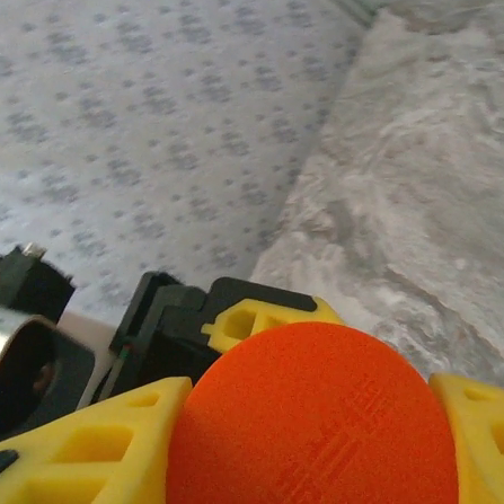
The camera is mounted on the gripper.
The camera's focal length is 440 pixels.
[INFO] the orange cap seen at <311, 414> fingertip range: 2 cm.
